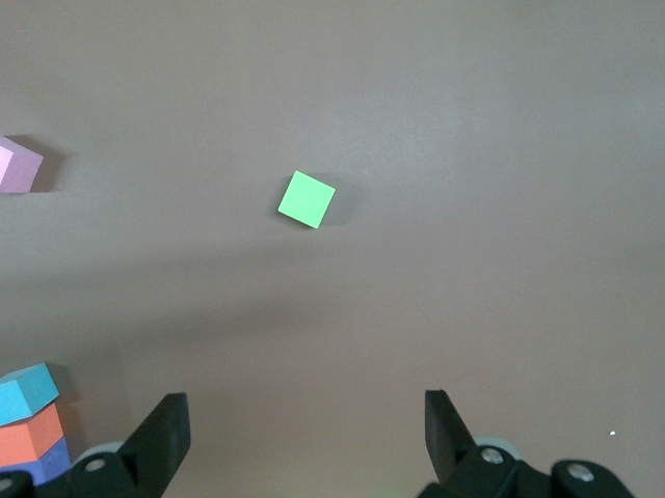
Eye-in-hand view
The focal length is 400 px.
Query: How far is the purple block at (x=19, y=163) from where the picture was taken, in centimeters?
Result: 53.8 centimeters
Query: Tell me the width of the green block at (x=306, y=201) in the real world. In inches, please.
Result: 2.3 inches
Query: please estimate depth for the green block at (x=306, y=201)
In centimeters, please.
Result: 55.0 centimeters
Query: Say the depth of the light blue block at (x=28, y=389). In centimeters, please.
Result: 58.0 centimeters
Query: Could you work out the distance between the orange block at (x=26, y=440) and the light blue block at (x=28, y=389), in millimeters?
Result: 72 millimeters
